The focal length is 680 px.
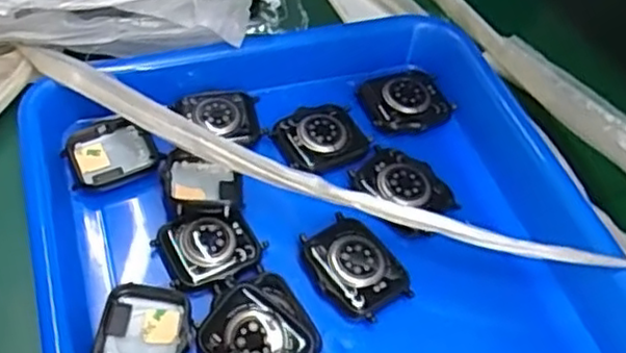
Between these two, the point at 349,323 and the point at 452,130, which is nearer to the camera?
the point at 349,323

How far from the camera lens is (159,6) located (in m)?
0.339

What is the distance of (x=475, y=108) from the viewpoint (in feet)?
1.294

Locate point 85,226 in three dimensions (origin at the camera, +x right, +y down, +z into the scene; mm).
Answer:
(-113, 26, 328)

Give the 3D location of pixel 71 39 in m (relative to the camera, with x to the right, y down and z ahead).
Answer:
(-0.131, -0.075, 0.349)

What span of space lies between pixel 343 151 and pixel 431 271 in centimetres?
7.0

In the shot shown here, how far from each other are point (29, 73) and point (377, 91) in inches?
7.56

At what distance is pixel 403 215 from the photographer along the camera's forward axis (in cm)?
31.0

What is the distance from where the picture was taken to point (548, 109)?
0.408m

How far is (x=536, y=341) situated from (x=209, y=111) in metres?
0.184

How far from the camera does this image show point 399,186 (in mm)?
352

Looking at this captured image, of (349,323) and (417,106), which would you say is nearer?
(349,323)

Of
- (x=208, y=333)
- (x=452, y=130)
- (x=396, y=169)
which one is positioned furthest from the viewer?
(x=452, y=130)

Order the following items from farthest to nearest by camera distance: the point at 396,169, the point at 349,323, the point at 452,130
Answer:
the point at 452,130
the point at 396,169
the point at 349,323

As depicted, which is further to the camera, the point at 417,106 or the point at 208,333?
the point at 417,106

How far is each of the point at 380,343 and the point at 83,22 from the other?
0.216 m

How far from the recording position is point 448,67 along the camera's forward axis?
39.8cm

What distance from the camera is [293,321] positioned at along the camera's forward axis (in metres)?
0.296

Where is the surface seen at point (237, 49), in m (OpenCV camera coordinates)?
(-0.042, -0.070, 0.370)

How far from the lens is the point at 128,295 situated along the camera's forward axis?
30.2cm

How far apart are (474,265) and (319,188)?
0.088m

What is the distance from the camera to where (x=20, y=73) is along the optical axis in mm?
345

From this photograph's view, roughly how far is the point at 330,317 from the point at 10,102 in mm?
192
